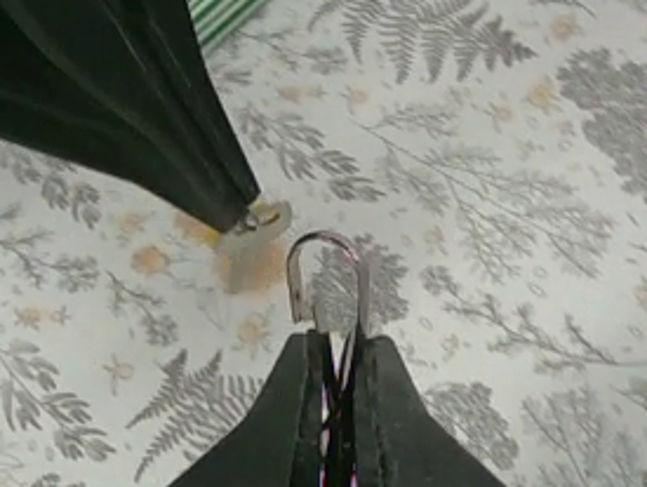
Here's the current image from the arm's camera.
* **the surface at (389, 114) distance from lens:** 55.5 cm
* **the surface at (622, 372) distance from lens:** 46.8 cm
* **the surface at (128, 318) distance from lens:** 49.7 cm
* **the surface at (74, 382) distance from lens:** 48.1 cm
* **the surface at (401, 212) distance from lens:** 52.1 cm
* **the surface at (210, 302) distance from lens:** 49.9 cm
